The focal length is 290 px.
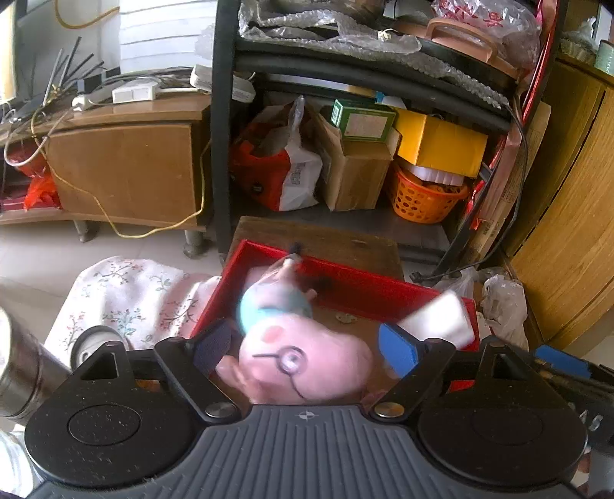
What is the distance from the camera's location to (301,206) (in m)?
0.67

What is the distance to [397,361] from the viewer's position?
0.11m

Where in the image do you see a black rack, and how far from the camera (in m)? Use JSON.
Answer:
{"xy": [221, 154], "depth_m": 0.481}

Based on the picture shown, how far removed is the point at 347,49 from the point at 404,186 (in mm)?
393

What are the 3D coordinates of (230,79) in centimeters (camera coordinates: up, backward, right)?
(28.4, -37.8, -11.8)

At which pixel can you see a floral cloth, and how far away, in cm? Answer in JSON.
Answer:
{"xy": [127, 299], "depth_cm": 30.3}

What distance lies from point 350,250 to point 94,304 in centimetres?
38.1

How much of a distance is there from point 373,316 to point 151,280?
28.5 centimetres

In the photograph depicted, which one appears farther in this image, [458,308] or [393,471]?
[458,308]

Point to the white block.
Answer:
(438, 319)

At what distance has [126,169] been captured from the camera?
49.0 cm

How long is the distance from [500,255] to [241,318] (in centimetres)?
81.8

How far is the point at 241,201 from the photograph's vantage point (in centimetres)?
64.8

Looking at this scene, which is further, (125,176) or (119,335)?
(125,176)

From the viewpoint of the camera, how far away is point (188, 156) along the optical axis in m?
0.48

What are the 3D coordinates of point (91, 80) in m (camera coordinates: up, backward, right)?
(0.411, -0.419, -0.490)

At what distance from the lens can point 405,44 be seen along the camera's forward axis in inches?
11.98

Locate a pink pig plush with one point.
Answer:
(303, 361)

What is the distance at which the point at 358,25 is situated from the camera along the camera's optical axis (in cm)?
32.7

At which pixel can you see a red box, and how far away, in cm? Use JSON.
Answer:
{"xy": [368, 288], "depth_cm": 31.9}

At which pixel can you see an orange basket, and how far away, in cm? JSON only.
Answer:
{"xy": [422, 200], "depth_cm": 65.1}

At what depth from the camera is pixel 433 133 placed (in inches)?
19.68

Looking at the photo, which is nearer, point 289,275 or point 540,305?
point 289,275
